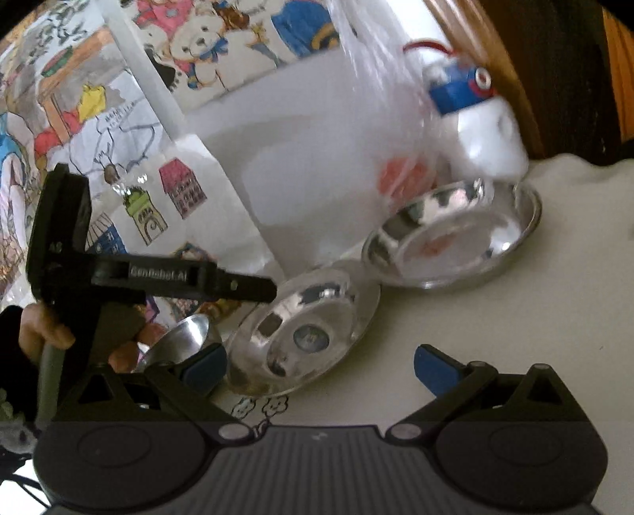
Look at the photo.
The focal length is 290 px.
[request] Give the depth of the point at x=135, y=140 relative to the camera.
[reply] 24.8 centimeters
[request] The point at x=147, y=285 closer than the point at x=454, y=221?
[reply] yes
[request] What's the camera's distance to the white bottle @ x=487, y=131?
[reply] 23.9 centimeters
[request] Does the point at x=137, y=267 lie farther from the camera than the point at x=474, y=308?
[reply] no
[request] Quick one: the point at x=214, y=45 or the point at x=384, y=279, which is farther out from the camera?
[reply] the point at x=214, y=45
